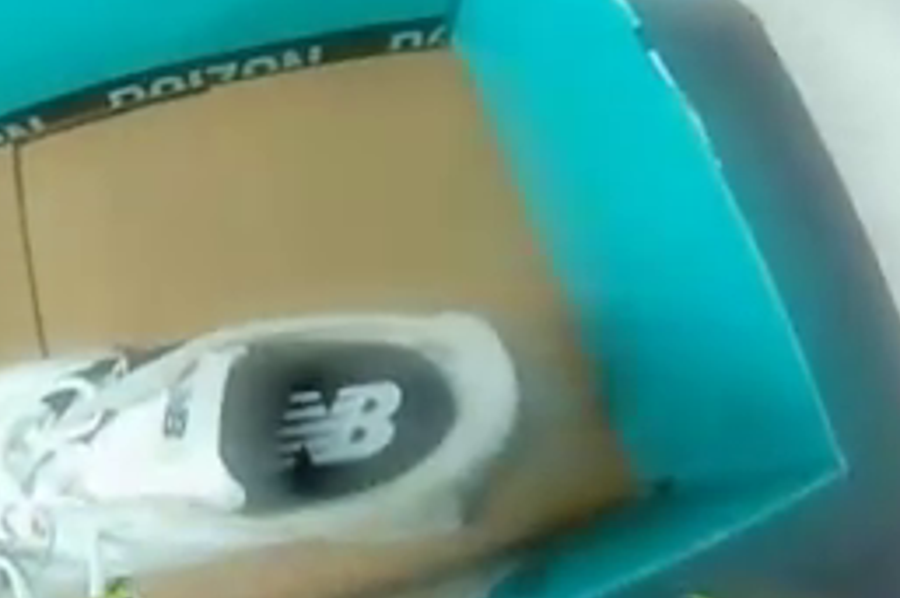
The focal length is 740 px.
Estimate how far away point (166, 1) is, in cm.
30.0
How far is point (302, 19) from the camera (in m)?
0.346
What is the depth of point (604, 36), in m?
0.259
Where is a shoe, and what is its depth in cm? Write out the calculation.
Pixel: (40, 480)
Endpoints: (162, 352), (206, 557)
Size in pixels = √((206 − 162)² + (557 − 352)²) = 210 px
Real size ≈ 6.9 cm
Depth = focal length × real size / size in pixels = 740 × 6.9 / 210 = 24.3 cm
